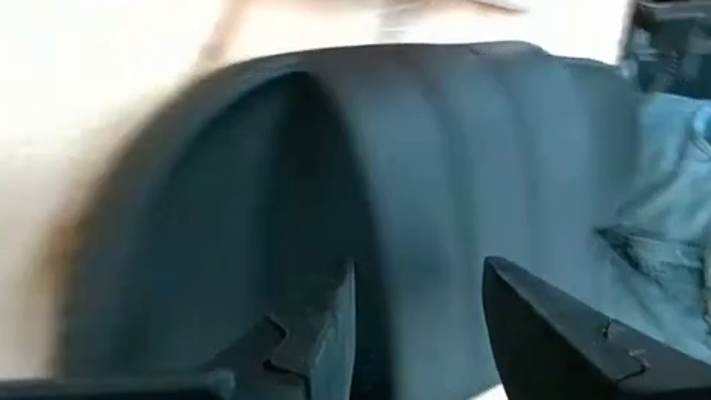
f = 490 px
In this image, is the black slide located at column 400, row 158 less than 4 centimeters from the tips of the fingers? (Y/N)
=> Y.
